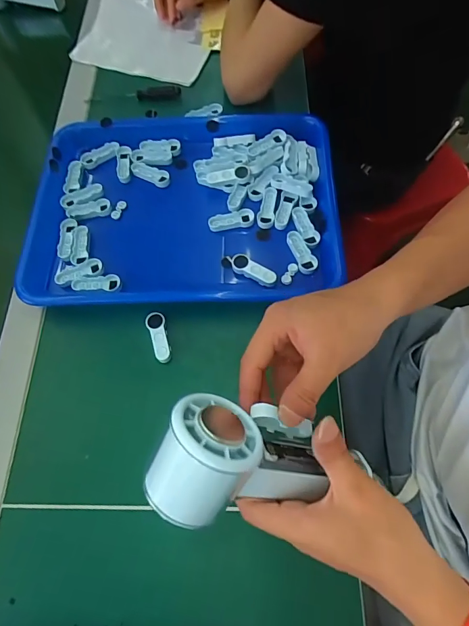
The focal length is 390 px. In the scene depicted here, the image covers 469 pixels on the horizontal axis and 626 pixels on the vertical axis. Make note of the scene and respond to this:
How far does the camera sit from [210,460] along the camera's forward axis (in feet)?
0.67

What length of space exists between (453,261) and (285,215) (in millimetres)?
197

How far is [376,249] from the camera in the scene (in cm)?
86.4

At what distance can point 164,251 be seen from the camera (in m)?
0.42

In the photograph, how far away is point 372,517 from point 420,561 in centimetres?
3.3

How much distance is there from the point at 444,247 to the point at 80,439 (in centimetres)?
34.1

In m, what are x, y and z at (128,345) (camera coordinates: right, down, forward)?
(-0.107, 0.033, 0.389)

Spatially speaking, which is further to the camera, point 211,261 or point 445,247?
point 211,261

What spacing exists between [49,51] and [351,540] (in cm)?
134.1

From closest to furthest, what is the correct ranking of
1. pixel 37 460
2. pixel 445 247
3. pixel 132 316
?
pixel 445 247 < pixel 37 460 < pixel 132 316

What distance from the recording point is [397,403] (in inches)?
16.13

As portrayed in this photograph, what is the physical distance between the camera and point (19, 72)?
113.8 centimetres

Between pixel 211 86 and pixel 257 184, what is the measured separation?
0.19 meters

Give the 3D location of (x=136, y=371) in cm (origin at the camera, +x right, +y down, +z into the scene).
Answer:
(-9.5, 5.7, 37.9)

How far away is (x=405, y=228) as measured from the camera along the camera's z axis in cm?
84.6

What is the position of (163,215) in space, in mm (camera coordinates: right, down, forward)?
(-81, -111, 446)

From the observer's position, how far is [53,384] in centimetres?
37.6

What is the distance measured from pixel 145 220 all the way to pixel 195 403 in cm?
27.2

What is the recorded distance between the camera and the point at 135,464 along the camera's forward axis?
0.34m

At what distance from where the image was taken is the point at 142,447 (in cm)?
34.9

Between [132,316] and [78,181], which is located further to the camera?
[78,181]

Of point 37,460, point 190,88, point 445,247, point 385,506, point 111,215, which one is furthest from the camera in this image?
point 190,88

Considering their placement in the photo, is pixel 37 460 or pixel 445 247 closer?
pixel 445 247
